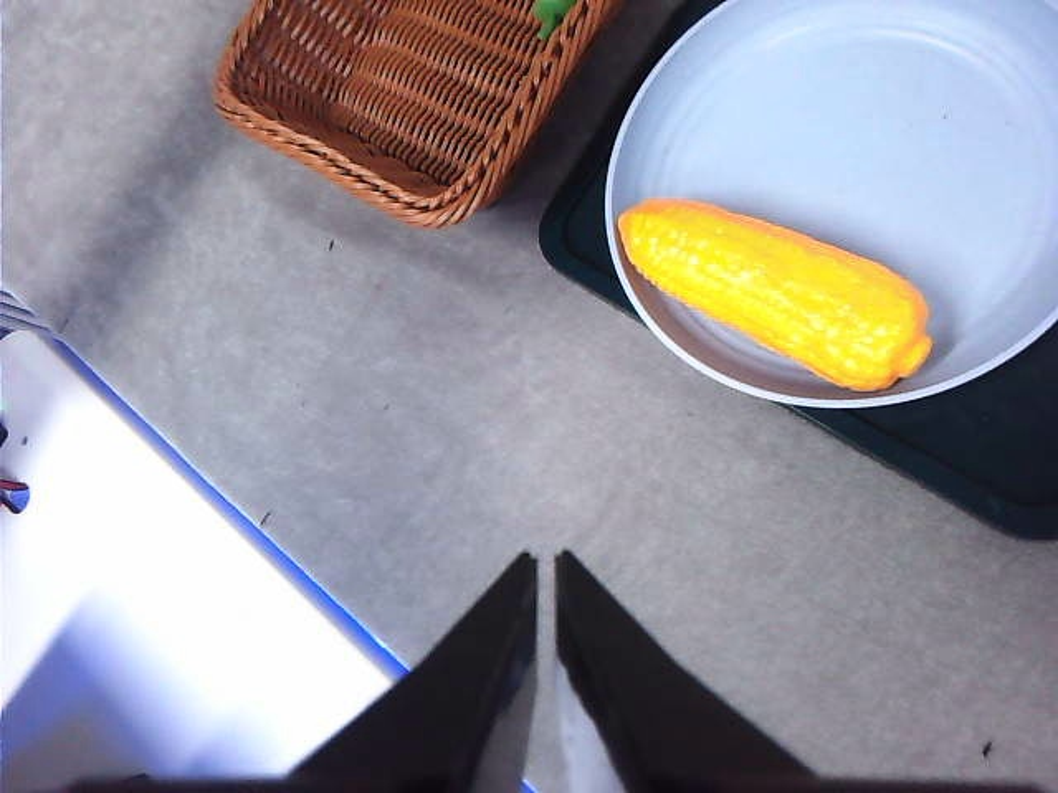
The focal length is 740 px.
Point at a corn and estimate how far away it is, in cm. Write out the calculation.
Pixel: (774, 294)
Edge pixels: (628, 210), (925, 358)
Apparent size = √((925 − 628)² + (358 − 210)²) = 332 px
Actual size ≈ 13.6 cm
Distance = focal length × actual size ÷ apparent size = 740 × 13.6 ÷ 332 = 30.3 cm
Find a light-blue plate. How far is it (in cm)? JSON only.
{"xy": [829, 98], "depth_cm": 34.1}
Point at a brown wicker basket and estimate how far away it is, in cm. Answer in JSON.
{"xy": [415, 85], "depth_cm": 42.3}
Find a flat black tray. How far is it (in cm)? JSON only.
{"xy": [977, 446], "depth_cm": 29.1}
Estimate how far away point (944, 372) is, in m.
0.284
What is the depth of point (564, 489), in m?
0.352
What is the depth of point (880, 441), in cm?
30.3
